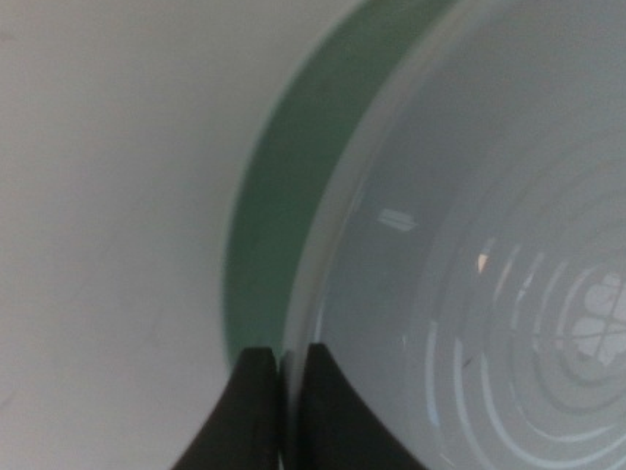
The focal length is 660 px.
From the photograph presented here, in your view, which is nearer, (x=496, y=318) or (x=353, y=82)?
(x=353, y=82)

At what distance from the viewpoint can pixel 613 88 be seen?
19.3 cm

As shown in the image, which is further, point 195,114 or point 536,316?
point 536,316

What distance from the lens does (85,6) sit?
0.511 ft

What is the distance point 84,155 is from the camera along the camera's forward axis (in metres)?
0.164

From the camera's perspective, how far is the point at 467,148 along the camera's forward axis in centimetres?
18.4

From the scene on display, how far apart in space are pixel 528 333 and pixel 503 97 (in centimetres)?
6.9

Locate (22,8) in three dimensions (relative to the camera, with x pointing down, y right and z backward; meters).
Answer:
(-0.053, -0.068, -0.152)

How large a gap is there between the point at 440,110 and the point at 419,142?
0.010 metres

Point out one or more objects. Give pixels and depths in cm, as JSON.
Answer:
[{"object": "green bowl", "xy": [277, 230], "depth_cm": 17.9}]

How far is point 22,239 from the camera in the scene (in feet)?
0.536

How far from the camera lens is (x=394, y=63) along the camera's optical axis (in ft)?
0.571

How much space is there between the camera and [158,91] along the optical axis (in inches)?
6.45

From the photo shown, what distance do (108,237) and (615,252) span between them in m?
0.148

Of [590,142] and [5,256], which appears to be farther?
[590,142]

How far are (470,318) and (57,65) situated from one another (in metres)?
0.130

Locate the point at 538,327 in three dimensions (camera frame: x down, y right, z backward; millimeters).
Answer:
(27, 67, -201)

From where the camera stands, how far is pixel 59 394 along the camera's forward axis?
0.173m
